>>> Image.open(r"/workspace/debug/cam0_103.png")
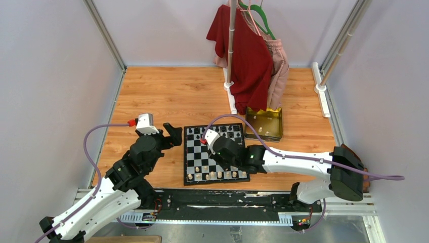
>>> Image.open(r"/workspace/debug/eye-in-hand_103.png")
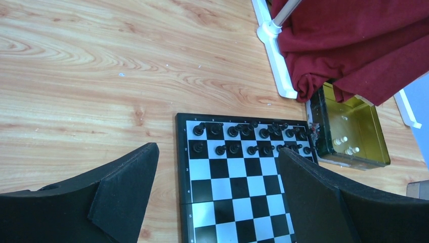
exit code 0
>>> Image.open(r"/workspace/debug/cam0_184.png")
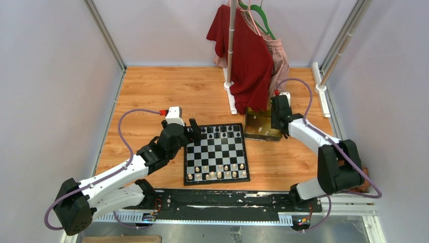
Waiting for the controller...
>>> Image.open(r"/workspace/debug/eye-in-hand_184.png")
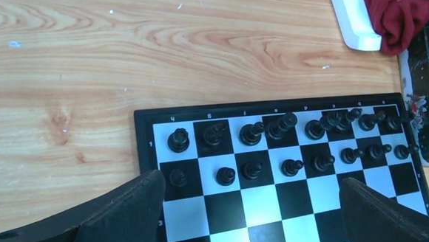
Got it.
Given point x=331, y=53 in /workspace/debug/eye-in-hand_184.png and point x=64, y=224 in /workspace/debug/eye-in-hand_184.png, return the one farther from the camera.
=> point x=331, y=53 in /workspace/debug/eye-in-hand_184.png
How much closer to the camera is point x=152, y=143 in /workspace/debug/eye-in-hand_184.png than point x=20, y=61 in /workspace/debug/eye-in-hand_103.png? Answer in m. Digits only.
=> 0.042
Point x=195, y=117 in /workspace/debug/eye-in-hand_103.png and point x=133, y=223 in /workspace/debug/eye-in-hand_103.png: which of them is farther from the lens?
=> point x=195, y=117 in /workspace/debug/eye-in-hand_103.png
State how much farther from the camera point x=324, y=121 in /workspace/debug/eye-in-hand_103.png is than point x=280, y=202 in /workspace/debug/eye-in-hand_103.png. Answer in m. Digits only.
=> 0.073
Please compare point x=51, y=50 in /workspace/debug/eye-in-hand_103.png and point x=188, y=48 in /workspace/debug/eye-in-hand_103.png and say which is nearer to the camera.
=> point x=51, y=50 in /workspace/debug/eye-in-hand_103.png
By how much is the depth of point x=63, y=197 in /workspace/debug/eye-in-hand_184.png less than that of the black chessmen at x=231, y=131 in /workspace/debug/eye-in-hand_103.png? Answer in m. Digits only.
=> 0.118
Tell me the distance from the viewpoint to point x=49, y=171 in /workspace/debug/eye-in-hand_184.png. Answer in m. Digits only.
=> 0.259
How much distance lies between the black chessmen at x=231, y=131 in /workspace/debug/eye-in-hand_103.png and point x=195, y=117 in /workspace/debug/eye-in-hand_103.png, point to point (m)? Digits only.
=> 0.067
